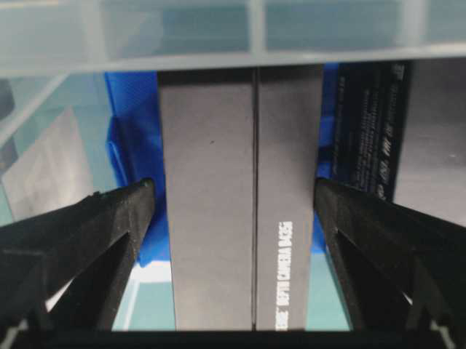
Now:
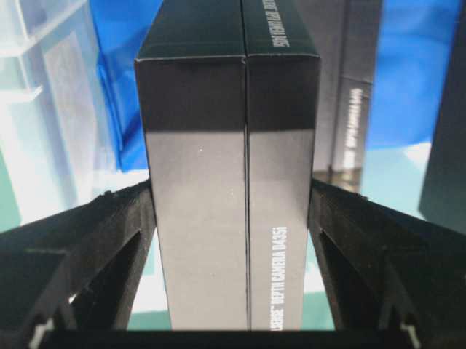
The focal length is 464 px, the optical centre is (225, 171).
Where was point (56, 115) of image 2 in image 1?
hidden
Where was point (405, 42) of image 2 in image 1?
out of view
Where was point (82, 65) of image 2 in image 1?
[82, 148]
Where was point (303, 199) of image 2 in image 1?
moved
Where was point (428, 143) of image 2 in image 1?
out of view
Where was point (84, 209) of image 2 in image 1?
on the gripper
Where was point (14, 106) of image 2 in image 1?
out of view
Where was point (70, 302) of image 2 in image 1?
on the gripper
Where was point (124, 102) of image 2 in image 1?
hidden
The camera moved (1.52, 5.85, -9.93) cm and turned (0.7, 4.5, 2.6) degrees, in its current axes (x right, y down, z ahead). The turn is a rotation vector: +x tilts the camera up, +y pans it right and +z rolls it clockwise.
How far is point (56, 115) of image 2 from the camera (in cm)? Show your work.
Match in image 1: hidden, so can't triangulate
Estimated depth ≈ 22.5 cm
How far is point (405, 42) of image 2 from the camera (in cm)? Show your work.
Match in image 1: out of view, so can't triangulate
Estimated depth ≈ 36.0 cm
